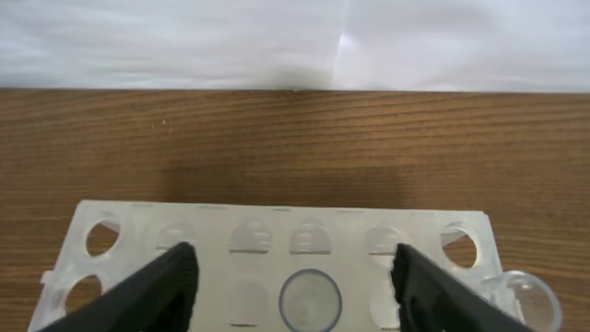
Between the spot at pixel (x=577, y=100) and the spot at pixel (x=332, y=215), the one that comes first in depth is the spot at pixel (x=332, y=215).
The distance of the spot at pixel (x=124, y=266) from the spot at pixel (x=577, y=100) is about 0.376 meters.
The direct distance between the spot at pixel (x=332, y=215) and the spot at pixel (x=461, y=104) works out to 0.209 meters.
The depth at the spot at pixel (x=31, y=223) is 0.222 meters.
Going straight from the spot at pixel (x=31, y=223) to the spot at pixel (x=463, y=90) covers 0.373 meters.
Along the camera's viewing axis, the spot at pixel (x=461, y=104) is 0.272 meters out.
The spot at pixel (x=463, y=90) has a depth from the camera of 0.277 meters.
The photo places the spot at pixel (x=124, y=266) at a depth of 0.120 meters.
